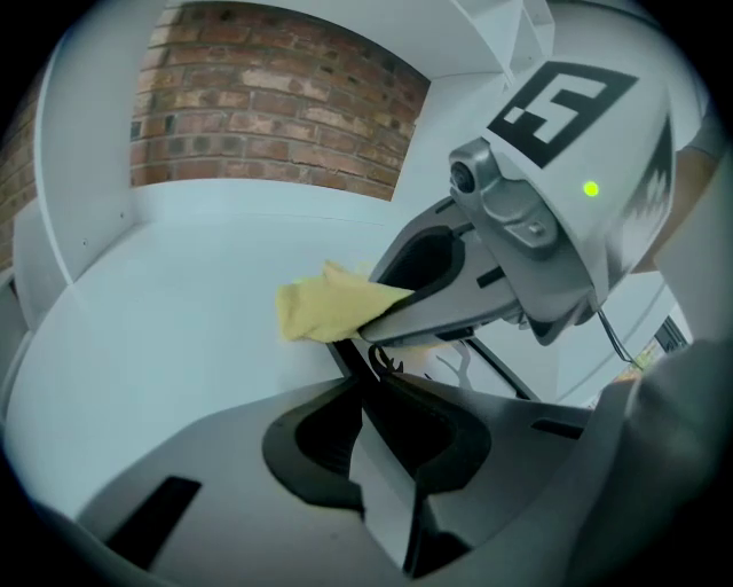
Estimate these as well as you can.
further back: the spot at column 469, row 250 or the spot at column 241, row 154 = the spot at column 241, row 154
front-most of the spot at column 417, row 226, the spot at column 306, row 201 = the spot at column 417, row 226
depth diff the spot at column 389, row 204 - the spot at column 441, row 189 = 15 centimetres
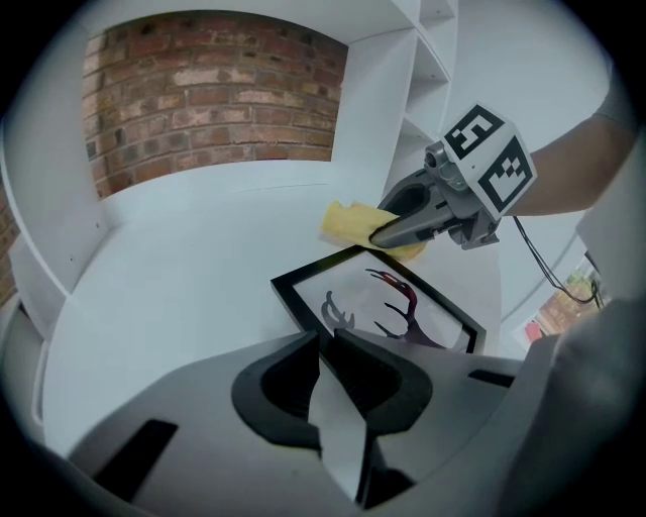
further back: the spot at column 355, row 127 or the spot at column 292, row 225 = the spot at column 355, row 127
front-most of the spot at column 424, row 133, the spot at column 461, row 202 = the spot at column 461, row 202
